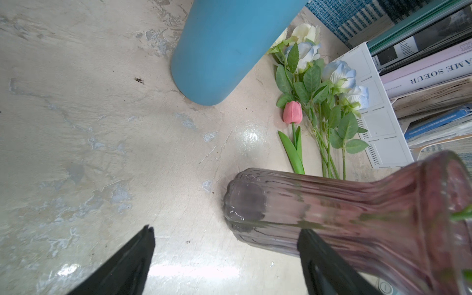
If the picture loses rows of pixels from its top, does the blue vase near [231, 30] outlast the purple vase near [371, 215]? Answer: no
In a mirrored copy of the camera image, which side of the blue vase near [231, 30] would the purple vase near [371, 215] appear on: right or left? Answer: left
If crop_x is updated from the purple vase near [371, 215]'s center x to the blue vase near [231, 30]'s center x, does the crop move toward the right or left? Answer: left
